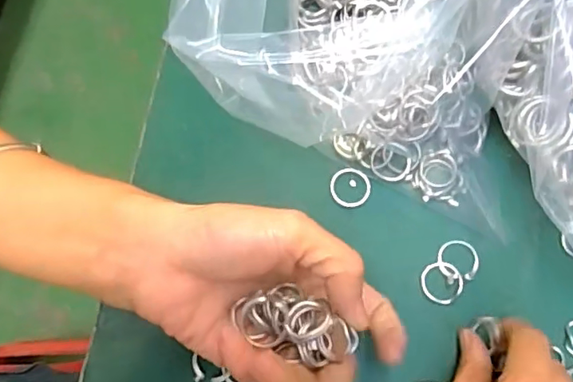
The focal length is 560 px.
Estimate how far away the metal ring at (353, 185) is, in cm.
31.3
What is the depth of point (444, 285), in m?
0.294
